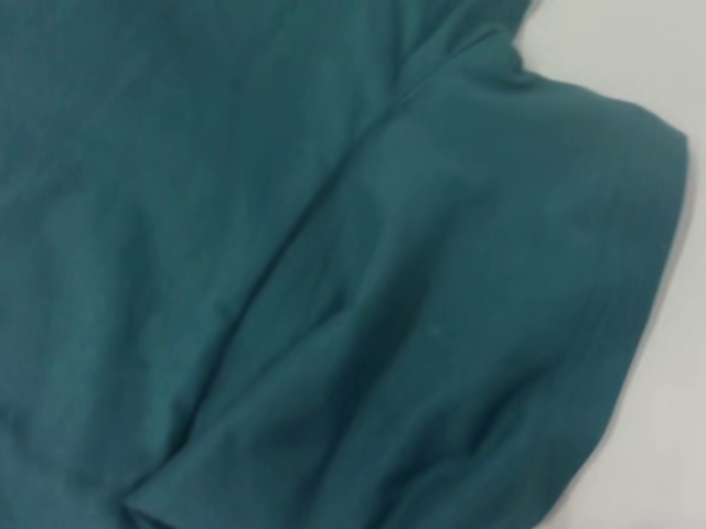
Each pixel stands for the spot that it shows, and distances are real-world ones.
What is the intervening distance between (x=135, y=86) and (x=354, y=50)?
7.8cm

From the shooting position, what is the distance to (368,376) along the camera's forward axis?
207 mm

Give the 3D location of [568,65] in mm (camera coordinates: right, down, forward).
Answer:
(79, -76, 255)

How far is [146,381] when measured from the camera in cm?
19.9

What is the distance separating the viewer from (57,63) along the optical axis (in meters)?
0.23

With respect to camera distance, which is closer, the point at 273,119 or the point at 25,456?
the point at 25,456

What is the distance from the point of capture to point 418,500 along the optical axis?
19.7 cm

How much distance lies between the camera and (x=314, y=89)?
23.8 cm

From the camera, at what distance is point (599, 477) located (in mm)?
208

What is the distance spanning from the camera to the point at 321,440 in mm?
201

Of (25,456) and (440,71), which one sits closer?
(25,456)

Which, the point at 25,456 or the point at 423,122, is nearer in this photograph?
the point at 25,456

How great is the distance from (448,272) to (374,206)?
0.03 m

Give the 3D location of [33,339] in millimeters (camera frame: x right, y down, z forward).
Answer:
(-98, 22, 202)

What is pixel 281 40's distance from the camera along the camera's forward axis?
24.4 centimetres

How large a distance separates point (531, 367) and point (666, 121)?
0.371 feet

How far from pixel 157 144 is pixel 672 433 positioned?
0.19 m

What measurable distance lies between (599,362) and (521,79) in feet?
0.35

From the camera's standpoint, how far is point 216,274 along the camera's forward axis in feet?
0.69

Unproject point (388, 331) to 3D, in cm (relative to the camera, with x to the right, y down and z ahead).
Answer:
(0.9, 2.1, 21.1)

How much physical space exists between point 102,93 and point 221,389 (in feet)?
0.36
